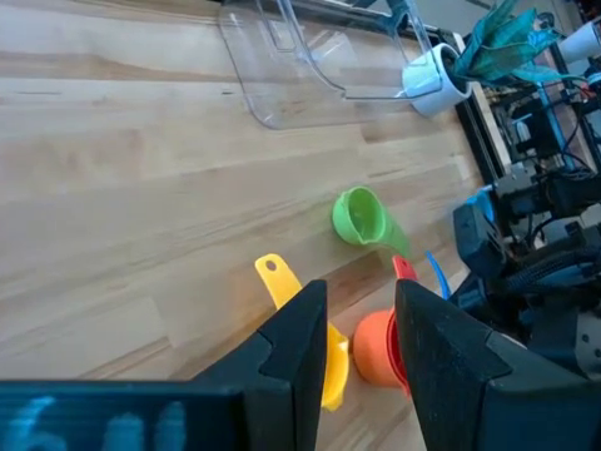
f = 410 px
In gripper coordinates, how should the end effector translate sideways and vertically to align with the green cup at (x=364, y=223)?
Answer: Right 3.1 cm, down 10.3 cm.
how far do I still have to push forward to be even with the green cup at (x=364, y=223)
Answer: ~36.0 cm.
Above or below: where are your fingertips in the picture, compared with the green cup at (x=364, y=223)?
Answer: Below.
